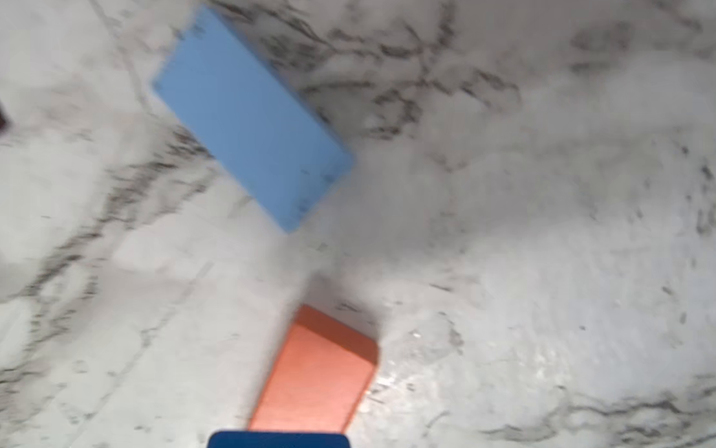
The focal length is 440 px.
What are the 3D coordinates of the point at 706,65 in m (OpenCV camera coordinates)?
(0.086, -0.037, 0.129)

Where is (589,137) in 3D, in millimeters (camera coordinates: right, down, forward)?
(62, -22, 133)

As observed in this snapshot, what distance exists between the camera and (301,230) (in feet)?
0.471

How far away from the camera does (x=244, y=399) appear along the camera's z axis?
0.513 feet

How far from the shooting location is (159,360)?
0.513 ft

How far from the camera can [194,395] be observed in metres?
0.158

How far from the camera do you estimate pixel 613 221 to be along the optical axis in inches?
5.39

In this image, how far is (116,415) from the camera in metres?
0.162

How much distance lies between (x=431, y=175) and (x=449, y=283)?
3.3 cm

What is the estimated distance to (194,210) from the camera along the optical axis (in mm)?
145

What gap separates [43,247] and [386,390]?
0.458 ft

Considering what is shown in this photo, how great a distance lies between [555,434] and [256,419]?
0.096 metres

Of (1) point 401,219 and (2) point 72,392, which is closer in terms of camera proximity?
(1) point 401,219

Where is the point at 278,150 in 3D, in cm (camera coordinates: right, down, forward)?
(-2.4, -2.0, 12.4)

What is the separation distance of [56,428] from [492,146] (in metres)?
0.200

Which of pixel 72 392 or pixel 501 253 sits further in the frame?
pixel 72 392

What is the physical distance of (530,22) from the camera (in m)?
0.129

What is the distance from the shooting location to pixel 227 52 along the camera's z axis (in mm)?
120

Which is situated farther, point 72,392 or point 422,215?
point 72,392

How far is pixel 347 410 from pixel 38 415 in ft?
0.461

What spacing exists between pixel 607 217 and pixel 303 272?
90 millimetres
